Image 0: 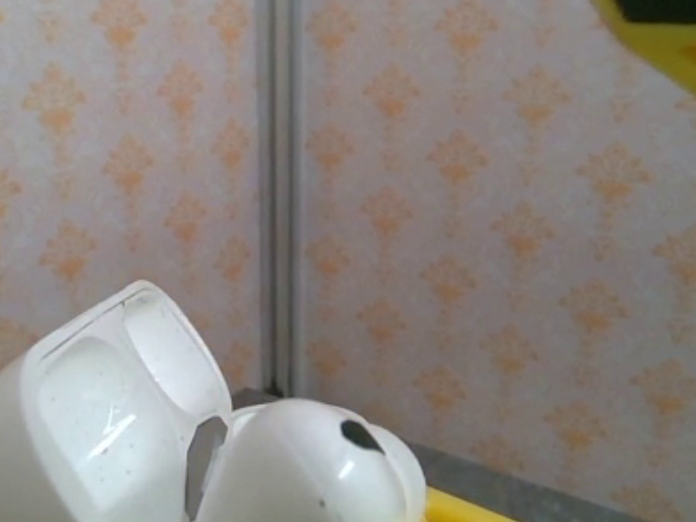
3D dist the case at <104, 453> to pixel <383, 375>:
748 millimeters
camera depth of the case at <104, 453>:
59 millimeters
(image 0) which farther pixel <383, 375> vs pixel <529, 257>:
Pixel <383, 375>
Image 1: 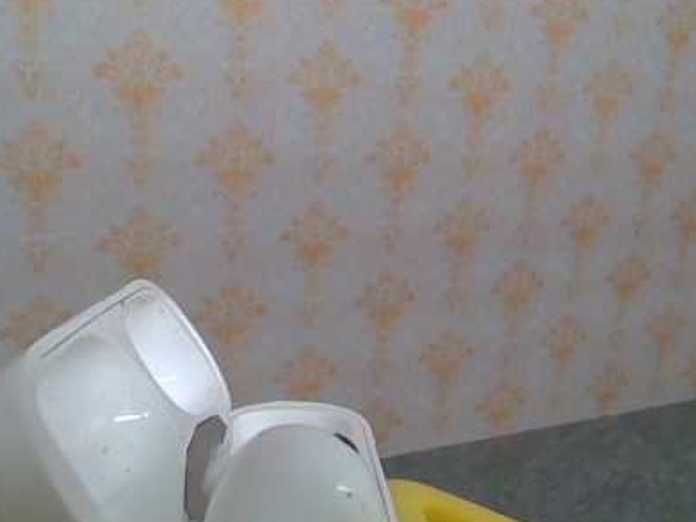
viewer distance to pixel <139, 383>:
72 millimeters
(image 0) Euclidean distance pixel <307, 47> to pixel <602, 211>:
336 millimeters
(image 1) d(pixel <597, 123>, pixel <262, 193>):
331 millimeters
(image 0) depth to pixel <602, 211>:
637 millimeters
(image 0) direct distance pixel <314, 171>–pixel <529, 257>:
246 millimeters
